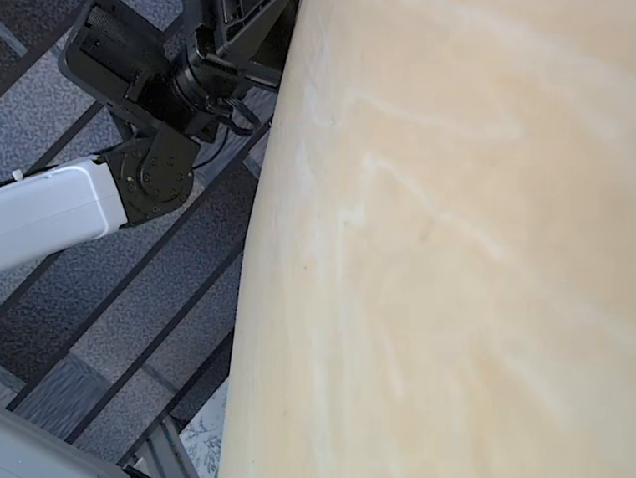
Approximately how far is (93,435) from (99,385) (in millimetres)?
74

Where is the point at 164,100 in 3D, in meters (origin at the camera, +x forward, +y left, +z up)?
(0.459, 0.125, 0.103)

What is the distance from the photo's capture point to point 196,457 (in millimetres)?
717

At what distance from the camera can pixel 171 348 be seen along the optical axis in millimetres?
831

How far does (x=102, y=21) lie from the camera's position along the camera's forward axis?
42.7cm

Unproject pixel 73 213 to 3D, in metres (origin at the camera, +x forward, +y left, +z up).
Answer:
(0.424, 0.186, 0.017)

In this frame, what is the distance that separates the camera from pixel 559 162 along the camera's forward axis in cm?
5.2

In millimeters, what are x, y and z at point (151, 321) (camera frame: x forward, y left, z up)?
(808, 242, -113)

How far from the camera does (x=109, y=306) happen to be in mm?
775

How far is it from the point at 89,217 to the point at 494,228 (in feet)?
1.382

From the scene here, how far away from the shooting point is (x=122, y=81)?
44.0 cm

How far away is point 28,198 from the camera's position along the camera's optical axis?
40.8cm

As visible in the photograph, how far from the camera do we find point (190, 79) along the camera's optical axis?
1.467 ft

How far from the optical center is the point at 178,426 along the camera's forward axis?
0.790 m

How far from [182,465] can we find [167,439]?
7.3 centimetres
